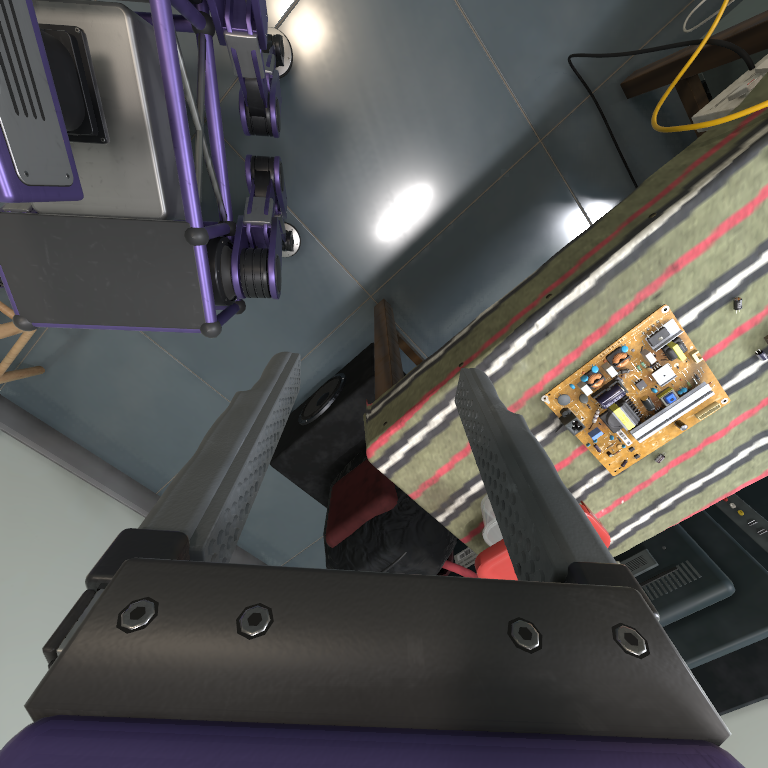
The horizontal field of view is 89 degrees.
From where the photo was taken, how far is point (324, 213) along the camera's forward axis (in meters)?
1.071

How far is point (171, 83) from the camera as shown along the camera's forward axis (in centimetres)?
50.3

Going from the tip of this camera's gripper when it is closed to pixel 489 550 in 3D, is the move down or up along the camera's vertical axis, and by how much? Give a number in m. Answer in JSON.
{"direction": "down", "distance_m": 0.223}

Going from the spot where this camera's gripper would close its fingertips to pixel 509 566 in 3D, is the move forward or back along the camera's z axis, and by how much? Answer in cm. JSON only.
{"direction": "forward", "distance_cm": 34.6}

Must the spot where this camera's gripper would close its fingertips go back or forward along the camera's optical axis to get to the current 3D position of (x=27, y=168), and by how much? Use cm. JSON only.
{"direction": "forward", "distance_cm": 11.0}

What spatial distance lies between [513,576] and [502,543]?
0.060 metres

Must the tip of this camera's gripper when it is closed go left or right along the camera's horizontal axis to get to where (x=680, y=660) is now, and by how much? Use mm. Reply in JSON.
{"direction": "right", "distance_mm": 42}

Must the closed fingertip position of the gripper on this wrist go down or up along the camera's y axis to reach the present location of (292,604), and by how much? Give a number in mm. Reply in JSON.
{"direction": "down", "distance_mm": 34}

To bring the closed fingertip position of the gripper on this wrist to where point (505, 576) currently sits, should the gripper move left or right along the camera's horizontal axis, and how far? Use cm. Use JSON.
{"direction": "right", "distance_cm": 16.6}

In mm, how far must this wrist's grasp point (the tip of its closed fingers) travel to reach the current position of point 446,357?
373

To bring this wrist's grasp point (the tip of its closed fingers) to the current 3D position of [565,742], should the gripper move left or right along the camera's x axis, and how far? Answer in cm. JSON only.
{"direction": "right", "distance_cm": 2.2}

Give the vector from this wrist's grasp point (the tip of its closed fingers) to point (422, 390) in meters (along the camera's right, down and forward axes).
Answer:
(0.053, 0.011, 0.342)

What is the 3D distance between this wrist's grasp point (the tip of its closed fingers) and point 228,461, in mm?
84

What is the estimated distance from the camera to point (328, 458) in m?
1.110

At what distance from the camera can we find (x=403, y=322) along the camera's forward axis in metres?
1.215

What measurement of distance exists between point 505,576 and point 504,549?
0.056 m

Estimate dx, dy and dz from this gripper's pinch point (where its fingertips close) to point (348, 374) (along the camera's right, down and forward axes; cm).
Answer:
(-10.5, -2.6, 99.9)

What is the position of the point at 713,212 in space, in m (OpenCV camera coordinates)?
(0.335, -0.174, 0.393)

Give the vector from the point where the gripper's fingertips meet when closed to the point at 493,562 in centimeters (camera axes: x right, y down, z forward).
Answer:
(14.5, 23.5, 33.6)

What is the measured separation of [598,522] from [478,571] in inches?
6.46
